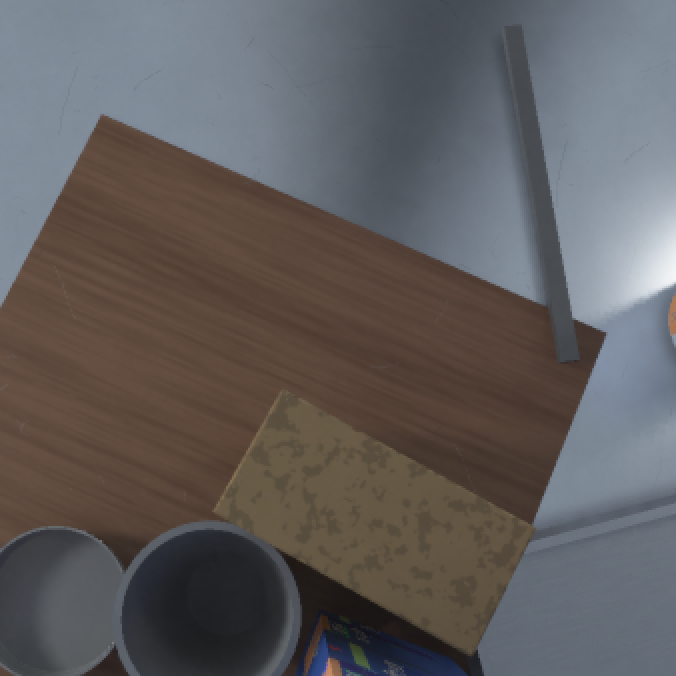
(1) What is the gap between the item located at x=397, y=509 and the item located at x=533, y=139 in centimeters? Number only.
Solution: 8.3
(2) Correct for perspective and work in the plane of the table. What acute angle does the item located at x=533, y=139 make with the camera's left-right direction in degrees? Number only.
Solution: 83
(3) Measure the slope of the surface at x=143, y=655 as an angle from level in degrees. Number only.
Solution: 84
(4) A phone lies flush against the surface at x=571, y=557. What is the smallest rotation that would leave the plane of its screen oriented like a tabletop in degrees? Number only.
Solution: 0
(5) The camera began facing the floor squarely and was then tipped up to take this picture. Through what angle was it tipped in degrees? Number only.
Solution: 11
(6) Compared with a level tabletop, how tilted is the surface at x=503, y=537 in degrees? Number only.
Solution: 0
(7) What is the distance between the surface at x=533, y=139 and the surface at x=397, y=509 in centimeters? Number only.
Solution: 22.4
